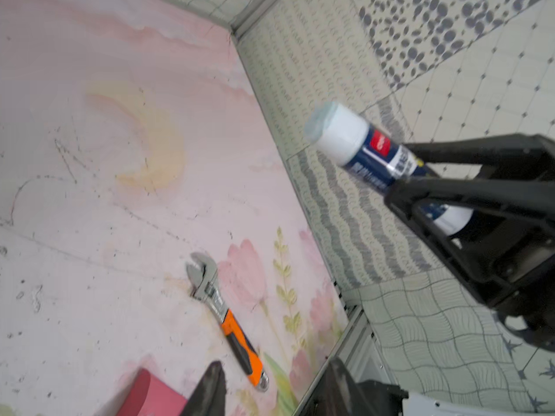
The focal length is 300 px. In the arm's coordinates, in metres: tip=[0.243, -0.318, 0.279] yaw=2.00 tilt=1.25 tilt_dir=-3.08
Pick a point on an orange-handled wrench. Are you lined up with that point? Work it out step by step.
Orange-handled wrench: pixel (226, 319)
Going straight down, the gripper lands at: (39, 411)
Gap right in the image ≈ 0.176 m
Gap up in the image ≈ 0.105 m
Image right, in the arm's axes = (cos(yaw), sin(yaw)) = (cos(2.00), sin(2.00)) = (-0.416, 0.909)
Image up, in the arm's axes = (-sin(yaw), cos(yaw)) = (-0.909, -0.416)
Move = gap right × image right + gap up × image up = 0.176 × (-0.416, 0.909) + 0.105 × (-0.909, -0.416) = (-0.169, 0.116) m
Target = tip + move = (0.243, -0.318) + (-0.169, 0.116) = (0.074, -0.202) m
Distance to move = √((-0.169)² + 0.116²) = 0.205 m
Lined up (within 0.02 m)? 0.205 ≥ 0.02, so no
